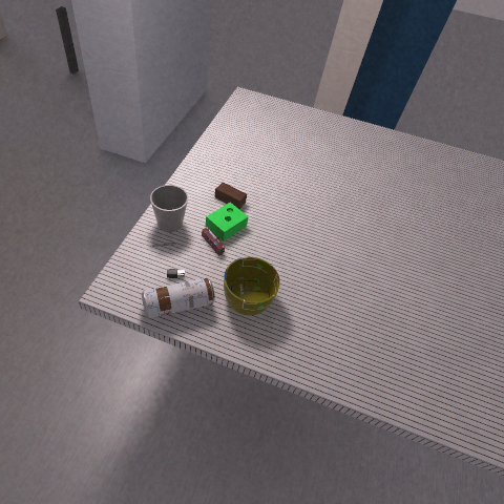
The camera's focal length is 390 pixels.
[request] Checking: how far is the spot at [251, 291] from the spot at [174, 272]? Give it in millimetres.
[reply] 163 millimetres.
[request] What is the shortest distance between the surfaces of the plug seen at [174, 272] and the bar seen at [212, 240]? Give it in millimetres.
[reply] 88 millimetres.
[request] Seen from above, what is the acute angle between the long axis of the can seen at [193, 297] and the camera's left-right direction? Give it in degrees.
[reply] 20 deg.
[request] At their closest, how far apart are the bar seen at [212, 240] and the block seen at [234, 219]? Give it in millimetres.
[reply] 12 millimetres.
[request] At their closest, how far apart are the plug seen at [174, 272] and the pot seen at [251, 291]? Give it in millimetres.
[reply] 86 millimetres.
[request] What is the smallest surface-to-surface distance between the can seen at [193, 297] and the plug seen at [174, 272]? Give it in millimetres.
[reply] 36 millimetres.
